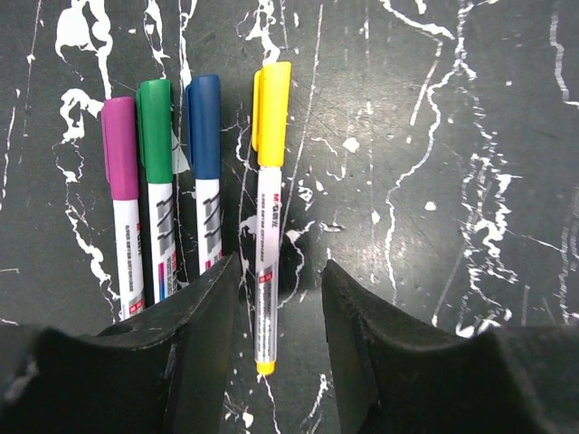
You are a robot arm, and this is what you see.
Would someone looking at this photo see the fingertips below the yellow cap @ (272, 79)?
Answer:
Yes.
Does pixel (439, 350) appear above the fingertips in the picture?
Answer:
No.
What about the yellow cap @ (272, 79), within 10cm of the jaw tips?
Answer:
Yes.
